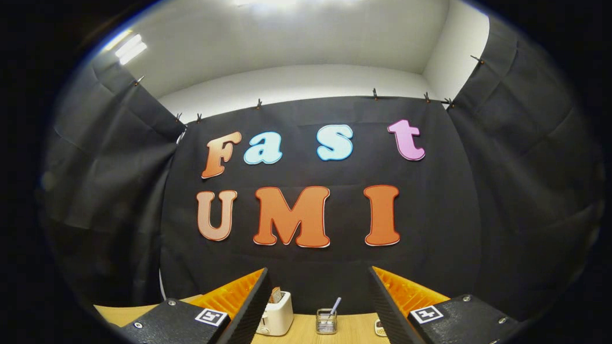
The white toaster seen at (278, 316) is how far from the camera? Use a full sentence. The z-distance from the camera to the white toaster seen at (278, 316) is 40.8 centimeters.
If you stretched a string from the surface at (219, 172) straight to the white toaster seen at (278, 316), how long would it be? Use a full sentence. The segment joining the surface at (219, 172) and the white toaster seen at (278, 316) has a length of 91.8 centimeters.
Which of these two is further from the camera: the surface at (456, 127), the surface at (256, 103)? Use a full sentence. Measured from the camera, the farther of the surface at (456, 127) and the surface at (256, 103) is the surface at (256, 103).
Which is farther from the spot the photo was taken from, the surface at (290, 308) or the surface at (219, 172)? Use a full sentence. Comparing the surface at (219, 172) and the surface at (290, 308), the more distant object is the surface at (219, 172).
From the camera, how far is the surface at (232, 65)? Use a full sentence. Seen from the camera, the surface at (232, 65) lies at a depth of 209.1 centimeters.
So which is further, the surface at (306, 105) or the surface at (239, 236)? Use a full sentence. For the surface at (306, 105) versus the surface at (239, 236), the deeper object is the surface at (306, 105).
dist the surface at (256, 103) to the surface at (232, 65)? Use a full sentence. A straight line from the surface at (256, 103) to the surface at (232, 65) would be 141.4 centimeters long.
